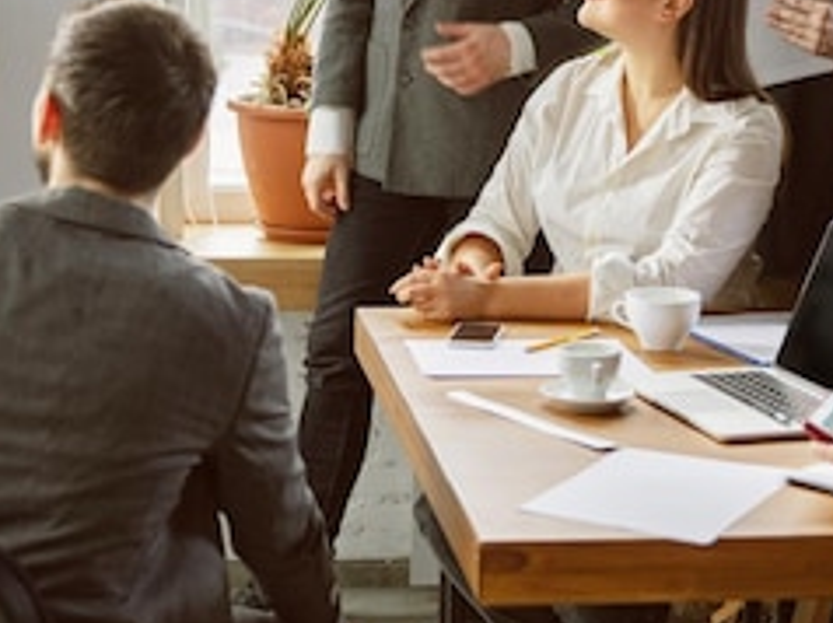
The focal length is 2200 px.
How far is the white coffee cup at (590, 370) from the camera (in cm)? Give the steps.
Edges: (590, 337), (590, 404)
Physical size ≈ 7.6 cm
Apparent size = 404 - 337 = 67 px
Depth = focal length * physical size / apparent size = 2200 * 7.6 / 67 = 249.6 cm
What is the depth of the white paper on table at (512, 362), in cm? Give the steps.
Edges: (413, 362), (648, 366)
Physical size ≈ 29.2 cm
Apparent size = sqrt((648 - 413)^2 + (366 - 362)^2) = 235 px
Depth = focal length * physical size / apparent size = 2200 * 29.2 / 235 = 273.4 cm
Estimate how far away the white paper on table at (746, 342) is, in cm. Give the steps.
Edges: (694, 332), (786, 332)
Physical size ≈ 12.1 cm
Apparent size = 786 - 694 = 92 px
Depth = focal length * physical size / apparent size = 2200 * 12.1 / 92 = 289.3 cm
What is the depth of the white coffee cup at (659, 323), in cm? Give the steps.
Edges: (619, 314), (701, 314)
Physical size ≈ 10.2 cm
Apparent size = 701 - 619 = 82 px
Depth = focal length * physical size / apparent size = 2200 * 10.2 / 82 = 273.7 cm
